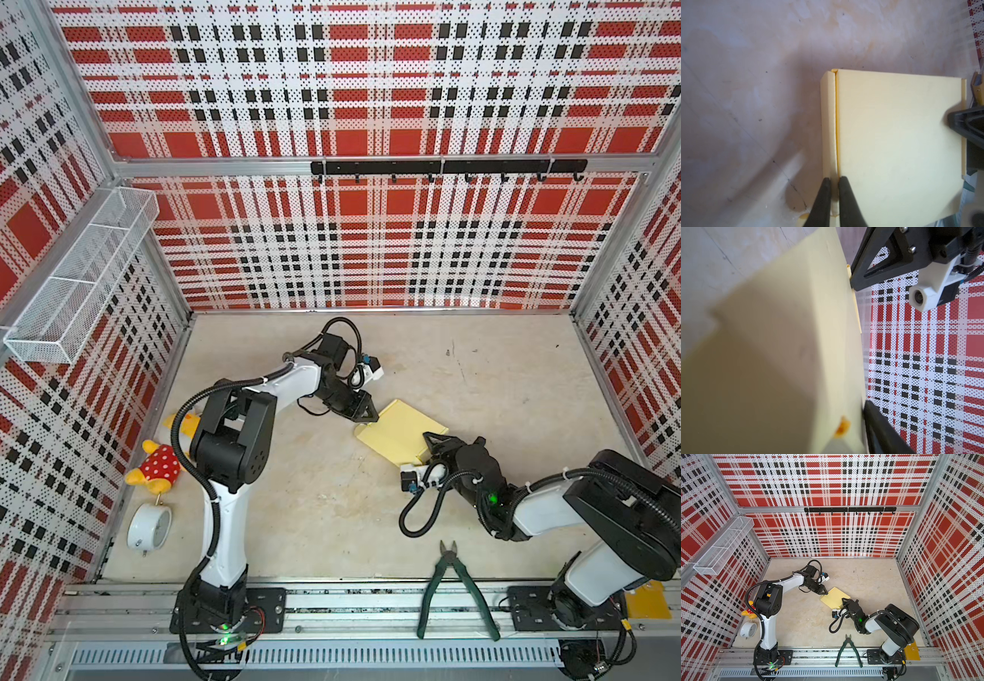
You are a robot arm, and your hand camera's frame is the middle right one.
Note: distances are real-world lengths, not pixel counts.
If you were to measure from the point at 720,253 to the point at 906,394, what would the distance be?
632 millimetres

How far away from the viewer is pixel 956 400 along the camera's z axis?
461 mm

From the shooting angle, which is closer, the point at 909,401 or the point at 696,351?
the point at 696,351

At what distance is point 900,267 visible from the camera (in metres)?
0.138

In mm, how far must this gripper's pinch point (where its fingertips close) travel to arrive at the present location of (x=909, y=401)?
554

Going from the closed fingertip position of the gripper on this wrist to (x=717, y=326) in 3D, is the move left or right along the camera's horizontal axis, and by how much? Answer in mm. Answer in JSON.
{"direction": "left", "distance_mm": 58}

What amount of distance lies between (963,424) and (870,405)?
23.23 inches

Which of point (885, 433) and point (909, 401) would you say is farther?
point (909, 401)

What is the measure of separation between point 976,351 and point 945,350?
7.6 cm

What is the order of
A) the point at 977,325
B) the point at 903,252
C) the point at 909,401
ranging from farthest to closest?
the point at 909,401 → the point at 977,325 → the point at 903,252

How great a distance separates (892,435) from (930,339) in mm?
543

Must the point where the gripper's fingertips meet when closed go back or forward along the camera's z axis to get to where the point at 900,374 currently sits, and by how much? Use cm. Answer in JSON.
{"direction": "forward", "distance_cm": 44.2}

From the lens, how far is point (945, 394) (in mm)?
474

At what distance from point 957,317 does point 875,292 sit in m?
0.294

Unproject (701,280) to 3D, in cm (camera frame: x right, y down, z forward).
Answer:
(-6.4, -2.8, 5.9)

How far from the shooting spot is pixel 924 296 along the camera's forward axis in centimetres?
17.8

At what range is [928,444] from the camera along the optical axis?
49.2 centimetres

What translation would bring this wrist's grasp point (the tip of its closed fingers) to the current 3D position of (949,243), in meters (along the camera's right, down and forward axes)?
(0.104, -0.126, 0.016)

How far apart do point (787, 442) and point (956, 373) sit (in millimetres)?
593

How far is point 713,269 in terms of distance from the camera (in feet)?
0.204

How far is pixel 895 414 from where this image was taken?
0.542m

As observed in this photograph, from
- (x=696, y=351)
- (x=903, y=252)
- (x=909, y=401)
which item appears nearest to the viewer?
(x=696, y=351)

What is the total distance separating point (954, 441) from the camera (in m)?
0.460

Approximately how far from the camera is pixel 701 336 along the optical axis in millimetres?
60

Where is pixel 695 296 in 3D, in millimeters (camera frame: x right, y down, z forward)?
(-66, -19, 57)

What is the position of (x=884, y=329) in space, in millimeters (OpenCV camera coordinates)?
(225, -44, 563)

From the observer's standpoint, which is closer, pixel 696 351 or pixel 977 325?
pixel 696 351
